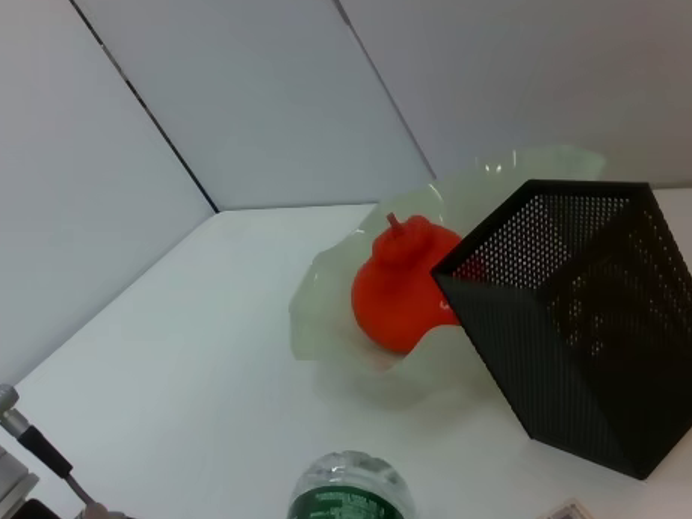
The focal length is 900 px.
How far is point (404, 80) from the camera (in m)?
0.686
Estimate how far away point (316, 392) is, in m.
0.610
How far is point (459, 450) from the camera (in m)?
0.482
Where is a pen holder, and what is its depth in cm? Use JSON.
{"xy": [571, 292], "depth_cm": 36.6}
